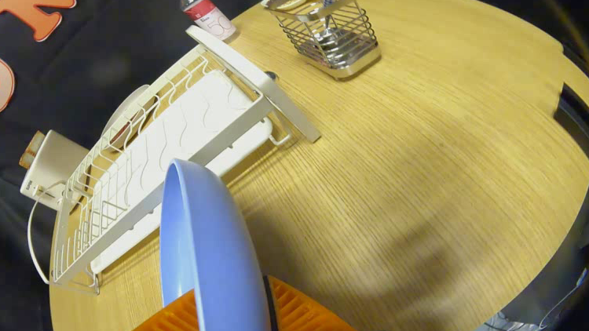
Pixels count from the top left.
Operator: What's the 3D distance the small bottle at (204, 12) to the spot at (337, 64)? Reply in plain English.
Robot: Around 33.0 cm, point to point.
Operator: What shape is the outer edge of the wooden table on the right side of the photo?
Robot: The table's edge is curved and rounded.
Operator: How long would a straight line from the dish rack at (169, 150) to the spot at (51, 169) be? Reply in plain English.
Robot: Estimated: 33.1 cm.
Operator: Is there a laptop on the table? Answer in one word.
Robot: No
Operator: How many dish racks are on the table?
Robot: One dish rack
